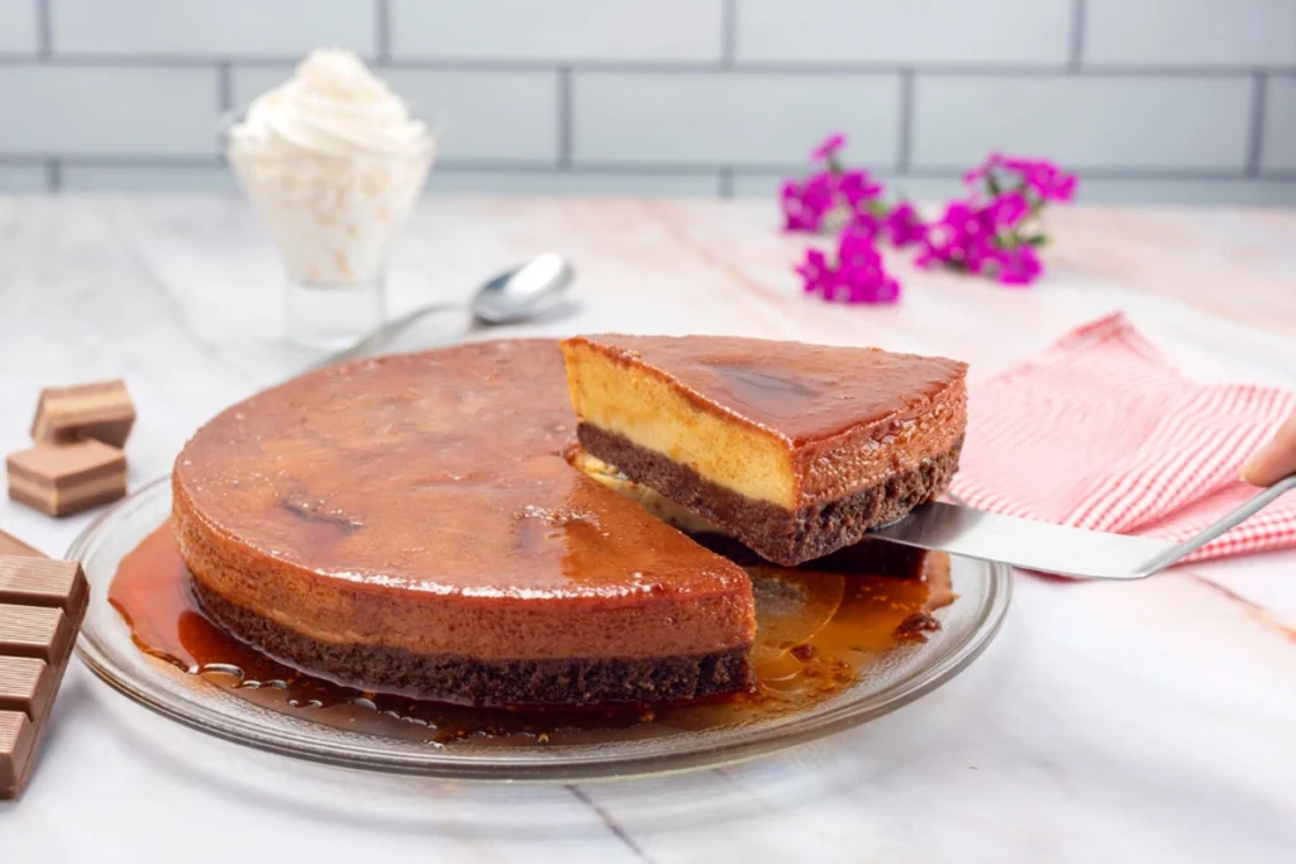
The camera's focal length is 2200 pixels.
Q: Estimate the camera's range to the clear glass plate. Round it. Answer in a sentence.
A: The clear glass plate lies at roughly 25 inches from the camera.
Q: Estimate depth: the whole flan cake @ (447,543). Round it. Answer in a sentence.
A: The depth of the whole flan cake @ (447,543) is 28 inches.
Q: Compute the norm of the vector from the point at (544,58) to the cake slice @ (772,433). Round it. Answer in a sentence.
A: The point at (544,58) and the cake slice @ (772,433) sit about 32 inches from each other.
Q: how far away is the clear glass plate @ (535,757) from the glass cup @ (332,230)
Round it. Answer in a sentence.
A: In the real scene, the glass cup @ (332,230) and the clear glass plate @ (535,757) are separated by 17 inches, point to point.
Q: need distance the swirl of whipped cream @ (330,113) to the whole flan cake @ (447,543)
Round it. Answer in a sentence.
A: Measured in 3D, the distance from the swirl of whipped cream @ (330,113) to the whole flan cake @ (447,543) is 13 inches.
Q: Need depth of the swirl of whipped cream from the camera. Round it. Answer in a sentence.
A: The range from the camera to the swirl of whipped cream is 39 inches.
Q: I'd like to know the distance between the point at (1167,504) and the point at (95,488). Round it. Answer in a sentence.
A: The point at (95,488) lies at a distance from the point at (1167,504) of about 16 inches.
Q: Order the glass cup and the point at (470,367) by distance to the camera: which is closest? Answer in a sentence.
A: Between the point at (470,367) and the glass cup, the nearer to the camera turns out to be the point at (470,367).
